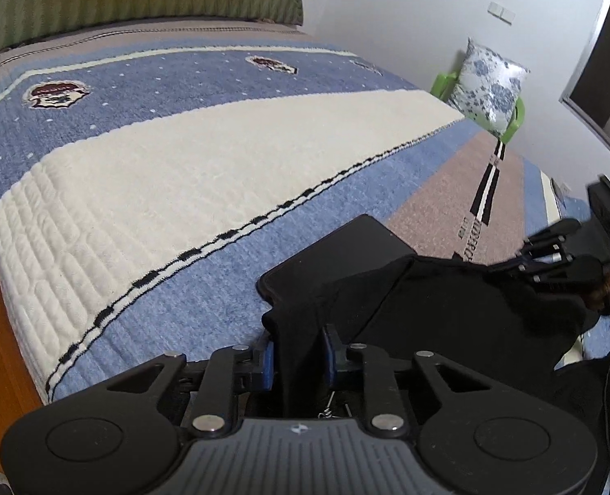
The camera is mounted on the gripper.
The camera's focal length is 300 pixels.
* **deeper object, the spot at (288, 268) vs the spot at (152, 336):** The spot at (288, 268).
* **plush blanket pixel:** (204, 160)
* **distance camera to the green chair:** 136.1cm.
* **flowered pillow in frame:** True.
